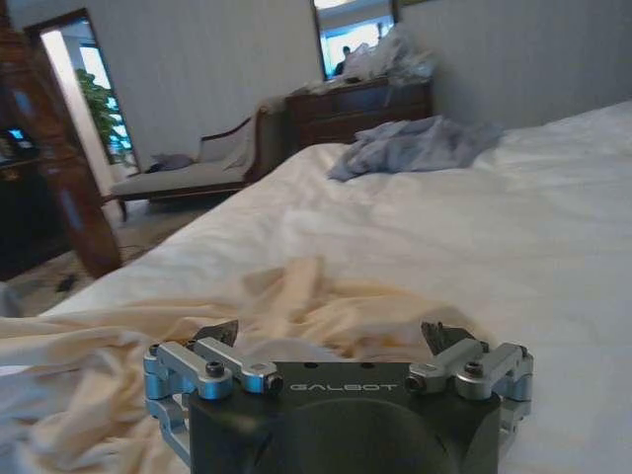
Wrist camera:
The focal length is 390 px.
The distance from the camera to the point at column 229, row 54 comes out to 370 centimeters.
The vector from the point at column 68, row 68 to the point at column 163, row 48 has a length of 168 centimeters.
The point at column 172, row 194 is at a depth of 364 centimeters.
The image puts the point at column 163, row 48 at a depth of 388 centimeters.
The z-distance from the camera to the point at column 227, row 103 is 390 centimeters.
The camera sees the point at column 173, row 20 at a depth of 374 centimeters.
